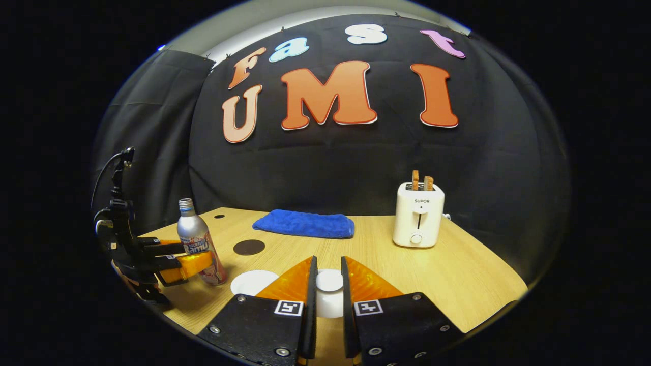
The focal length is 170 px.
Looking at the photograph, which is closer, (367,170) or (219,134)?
(367,170)

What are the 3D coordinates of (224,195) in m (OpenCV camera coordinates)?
(-0.552, 0.051, 0.741)

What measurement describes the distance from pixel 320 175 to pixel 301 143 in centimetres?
14.9

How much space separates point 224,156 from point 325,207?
0.58m

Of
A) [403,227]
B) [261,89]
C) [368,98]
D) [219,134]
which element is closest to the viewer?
[403,227]

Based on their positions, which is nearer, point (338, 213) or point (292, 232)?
point (292, 232)

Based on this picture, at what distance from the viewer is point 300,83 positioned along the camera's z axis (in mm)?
508

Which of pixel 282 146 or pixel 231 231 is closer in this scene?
pixel 231 231

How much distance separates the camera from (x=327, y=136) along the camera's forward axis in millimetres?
532

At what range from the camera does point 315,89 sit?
19.52 inches

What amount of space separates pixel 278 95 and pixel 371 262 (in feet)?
2.37

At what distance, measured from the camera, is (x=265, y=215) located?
0.59m

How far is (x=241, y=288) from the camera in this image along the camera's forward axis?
6.32 inches

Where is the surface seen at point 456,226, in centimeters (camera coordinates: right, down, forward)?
(40.5, 14.2, 37.6)

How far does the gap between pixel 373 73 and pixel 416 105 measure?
0.19m

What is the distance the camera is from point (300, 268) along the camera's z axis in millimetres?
121

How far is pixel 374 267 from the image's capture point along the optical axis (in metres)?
0.28

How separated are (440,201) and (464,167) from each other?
0.896ft

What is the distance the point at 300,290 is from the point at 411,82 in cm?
62.8

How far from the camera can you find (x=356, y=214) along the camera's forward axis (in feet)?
1.93

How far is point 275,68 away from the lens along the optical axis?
0.54m

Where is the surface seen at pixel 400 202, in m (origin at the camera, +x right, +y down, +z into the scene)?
(0.165, 0.039, 0.342)

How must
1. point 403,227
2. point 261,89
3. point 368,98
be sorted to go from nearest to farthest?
point 403,227 → point 368,98 → point 261,89
